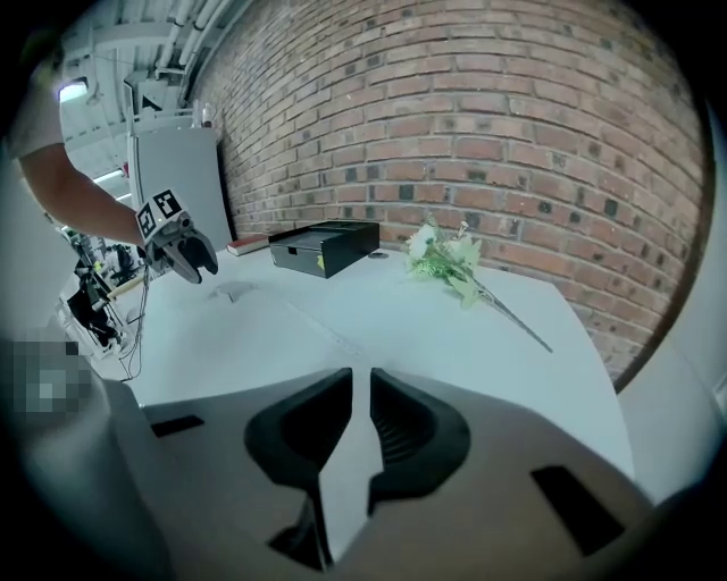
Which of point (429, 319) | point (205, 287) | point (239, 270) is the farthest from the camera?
point (239, 270)

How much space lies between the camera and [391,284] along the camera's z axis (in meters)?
0.326

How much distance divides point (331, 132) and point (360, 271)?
0.476 m

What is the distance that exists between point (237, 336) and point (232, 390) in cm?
9.2

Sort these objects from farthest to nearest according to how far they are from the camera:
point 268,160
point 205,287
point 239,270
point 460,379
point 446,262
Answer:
point 268,160 > point 239,270 > point 205,287 > point 446,262 > point 460,379

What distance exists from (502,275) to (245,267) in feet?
2.280

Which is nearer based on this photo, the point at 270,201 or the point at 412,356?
the point at 412,356

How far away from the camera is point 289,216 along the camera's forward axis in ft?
2.287

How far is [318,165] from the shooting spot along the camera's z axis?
0.510 m

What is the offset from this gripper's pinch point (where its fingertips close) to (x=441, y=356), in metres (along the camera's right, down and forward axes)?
(0.094, 0.025, 0.070)

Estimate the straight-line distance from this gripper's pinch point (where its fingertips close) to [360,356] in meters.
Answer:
0.082

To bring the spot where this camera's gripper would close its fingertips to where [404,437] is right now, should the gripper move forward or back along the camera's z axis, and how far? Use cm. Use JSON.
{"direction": "back", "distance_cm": 3.8}

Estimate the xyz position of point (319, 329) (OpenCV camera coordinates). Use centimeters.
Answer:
(-6.0, 5.7, 22.5)

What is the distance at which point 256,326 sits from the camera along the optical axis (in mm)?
230

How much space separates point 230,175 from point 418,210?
122.2 centimetres

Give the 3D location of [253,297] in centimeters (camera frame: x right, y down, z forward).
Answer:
(-21.5, 2.0, 30.0)

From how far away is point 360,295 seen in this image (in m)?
0.297

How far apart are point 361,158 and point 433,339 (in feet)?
1.677

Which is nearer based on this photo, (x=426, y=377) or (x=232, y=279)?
(x=426, y=377)

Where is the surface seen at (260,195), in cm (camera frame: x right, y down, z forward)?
(-53.4, -47.6, 74.4)

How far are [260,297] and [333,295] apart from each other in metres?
0.144

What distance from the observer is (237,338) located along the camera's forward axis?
206mm

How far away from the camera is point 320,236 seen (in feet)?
1.438

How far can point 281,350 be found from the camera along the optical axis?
0.193 m

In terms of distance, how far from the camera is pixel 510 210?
30.8 centimetres

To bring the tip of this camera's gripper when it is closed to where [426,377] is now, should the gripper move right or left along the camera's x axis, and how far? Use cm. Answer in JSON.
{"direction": "right", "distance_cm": 6.9}

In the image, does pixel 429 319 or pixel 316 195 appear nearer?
pixel 429 319
